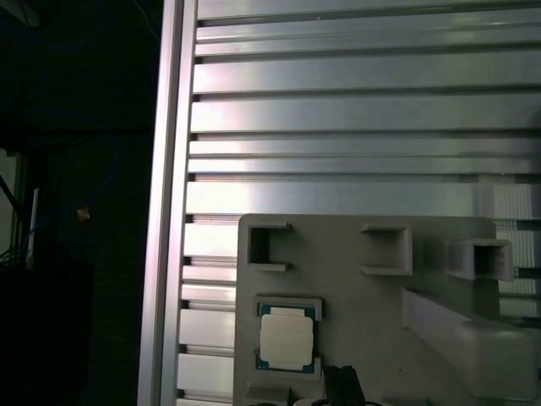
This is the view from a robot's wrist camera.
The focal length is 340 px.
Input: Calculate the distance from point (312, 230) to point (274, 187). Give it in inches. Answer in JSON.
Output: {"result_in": 2.1}
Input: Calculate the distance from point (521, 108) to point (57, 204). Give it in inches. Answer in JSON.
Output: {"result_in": 54.4}
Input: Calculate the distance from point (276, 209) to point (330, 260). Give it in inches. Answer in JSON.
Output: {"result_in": 2.6}
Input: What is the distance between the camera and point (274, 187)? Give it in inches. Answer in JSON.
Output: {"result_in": 12.0}
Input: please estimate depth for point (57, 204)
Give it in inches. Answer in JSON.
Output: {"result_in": 48.5}
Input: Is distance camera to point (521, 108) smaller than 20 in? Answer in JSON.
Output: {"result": true}
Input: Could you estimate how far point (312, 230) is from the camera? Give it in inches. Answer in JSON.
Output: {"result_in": 11.5}
